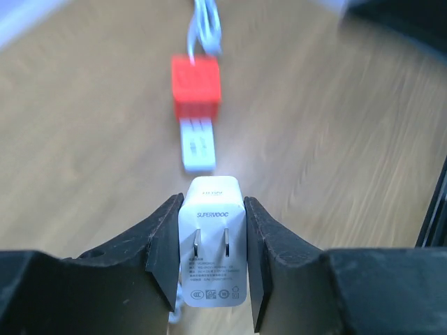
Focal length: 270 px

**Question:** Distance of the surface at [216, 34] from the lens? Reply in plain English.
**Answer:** I'd estimate 45.8 centimetres.

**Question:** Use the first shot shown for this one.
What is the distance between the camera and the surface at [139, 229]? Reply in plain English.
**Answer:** Approximately 9.6 centimetres.

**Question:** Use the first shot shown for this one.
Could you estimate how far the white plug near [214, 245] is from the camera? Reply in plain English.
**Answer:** 12.5 centimetres, roughly.

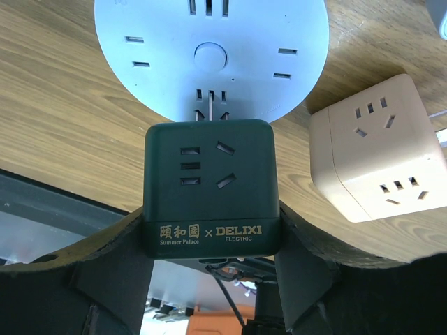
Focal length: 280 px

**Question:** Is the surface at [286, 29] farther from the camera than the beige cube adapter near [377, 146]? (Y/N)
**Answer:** N.

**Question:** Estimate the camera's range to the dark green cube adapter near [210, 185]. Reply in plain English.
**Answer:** Close to 11.3 centimetres.

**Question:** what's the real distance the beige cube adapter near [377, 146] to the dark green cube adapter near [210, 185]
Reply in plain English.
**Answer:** The distance is about 8.1 centimetres.

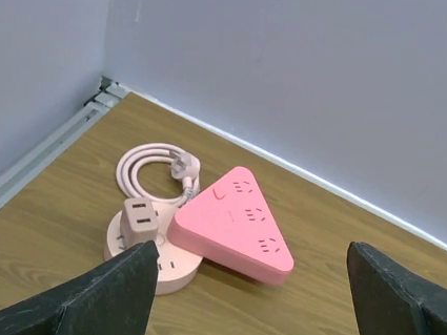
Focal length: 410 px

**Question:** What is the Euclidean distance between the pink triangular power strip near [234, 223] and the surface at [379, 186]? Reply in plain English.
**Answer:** Roughly 28.4 centimetres.

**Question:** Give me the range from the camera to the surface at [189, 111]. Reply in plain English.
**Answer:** Depth: 64.9 centimetres.

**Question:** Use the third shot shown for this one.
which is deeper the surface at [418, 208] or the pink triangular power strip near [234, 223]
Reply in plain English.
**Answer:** Probably the surface at [418, 208].

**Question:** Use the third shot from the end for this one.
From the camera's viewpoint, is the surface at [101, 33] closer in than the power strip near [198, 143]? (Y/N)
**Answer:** N.

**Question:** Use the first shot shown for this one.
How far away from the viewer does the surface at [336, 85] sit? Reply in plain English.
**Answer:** Depth: 48.8 centimetres.

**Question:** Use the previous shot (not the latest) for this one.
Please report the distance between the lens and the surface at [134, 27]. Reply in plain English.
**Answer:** The camera is 11.3 centimetres from the surface at [134, 27].

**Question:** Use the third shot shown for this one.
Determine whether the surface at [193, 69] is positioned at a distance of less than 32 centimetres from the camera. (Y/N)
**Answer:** N.

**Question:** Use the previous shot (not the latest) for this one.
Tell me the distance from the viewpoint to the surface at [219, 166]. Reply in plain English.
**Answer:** Around 11.4 centimetres.

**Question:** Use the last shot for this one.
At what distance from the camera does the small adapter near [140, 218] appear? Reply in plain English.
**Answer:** About 38.8 centimetres.

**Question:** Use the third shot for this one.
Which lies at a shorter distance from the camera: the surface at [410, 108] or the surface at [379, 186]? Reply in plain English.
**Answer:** The surface at [410, 108] is closest.

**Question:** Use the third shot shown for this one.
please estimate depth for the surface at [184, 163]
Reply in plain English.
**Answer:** Maybe 51.9 centimetres.

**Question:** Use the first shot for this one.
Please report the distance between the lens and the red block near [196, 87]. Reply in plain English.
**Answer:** About 34.6 centimetres.

